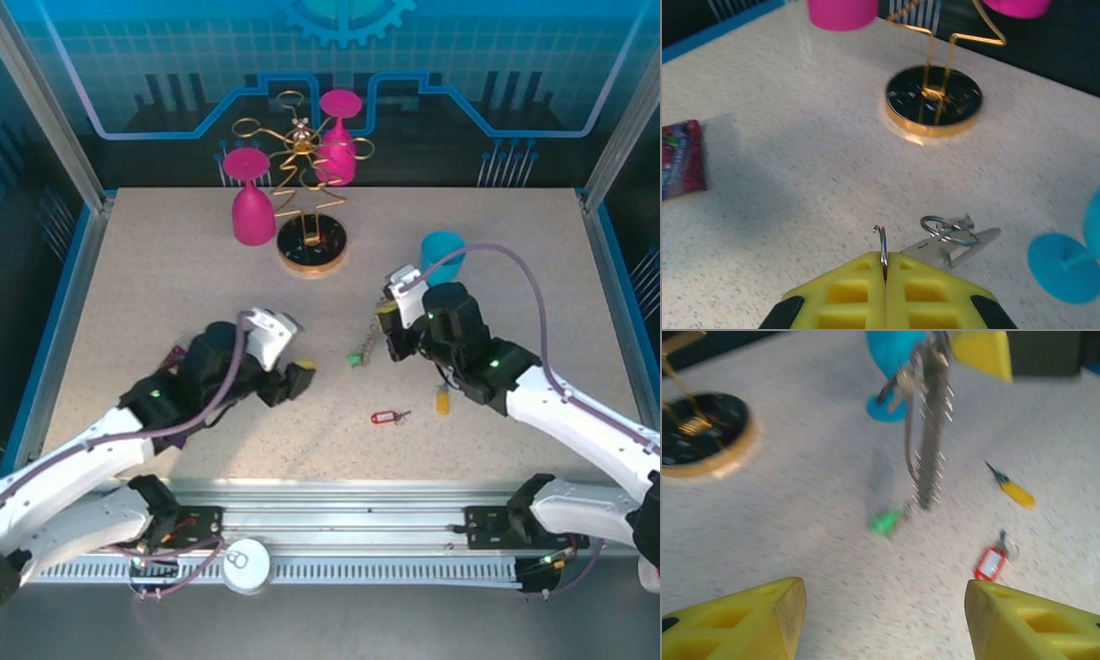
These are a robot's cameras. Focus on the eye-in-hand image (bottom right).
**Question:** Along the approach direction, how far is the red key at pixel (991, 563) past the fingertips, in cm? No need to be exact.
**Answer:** 17 centimetres ahead.

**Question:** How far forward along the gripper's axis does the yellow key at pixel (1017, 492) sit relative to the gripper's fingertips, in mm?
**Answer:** Estimated 251 millimetres.

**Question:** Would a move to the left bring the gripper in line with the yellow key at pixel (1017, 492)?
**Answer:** no

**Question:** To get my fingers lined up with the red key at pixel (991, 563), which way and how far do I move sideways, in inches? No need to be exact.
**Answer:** Best guess: 5 inches to the right.

